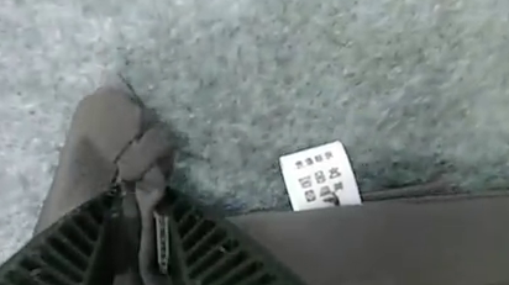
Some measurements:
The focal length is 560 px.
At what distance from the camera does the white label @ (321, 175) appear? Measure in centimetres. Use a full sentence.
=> The white label @ (321, 175) sits 12.7 centimetres from the camera.
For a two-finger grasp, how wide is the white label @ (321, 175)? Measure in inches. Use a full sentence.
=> The true width of the white label @ (321, 175) is 0.6 inches.
